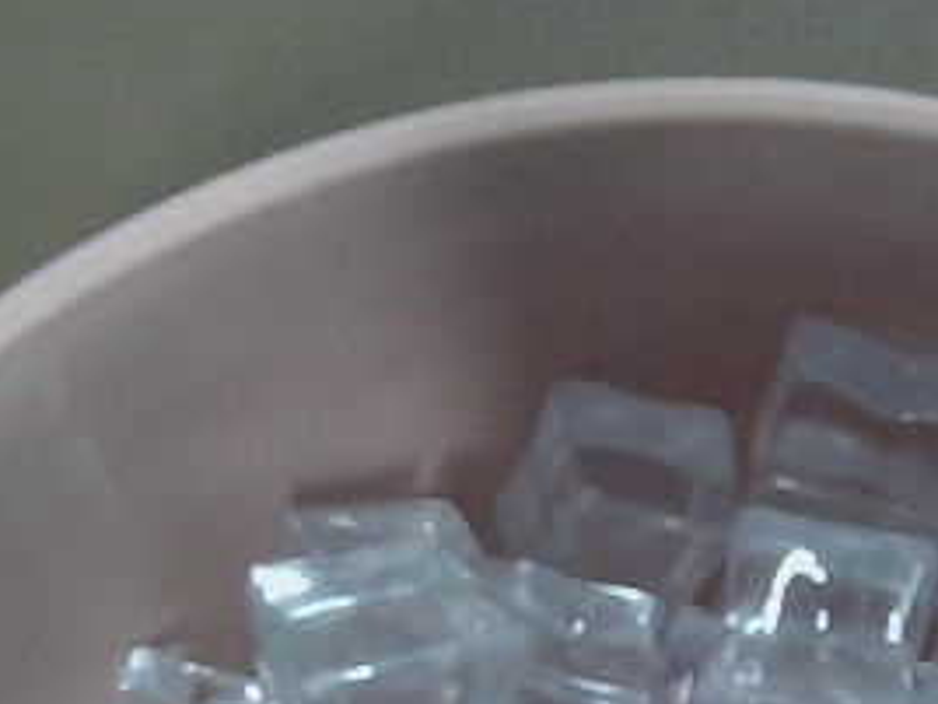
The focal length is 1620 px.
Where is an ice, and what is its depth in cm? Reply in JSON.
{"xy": [621, 488], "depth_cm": 18.0}
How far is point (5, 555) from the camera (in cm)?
15.4
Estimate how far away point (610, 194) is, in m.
0.14
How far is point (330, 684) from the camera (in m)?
0.17
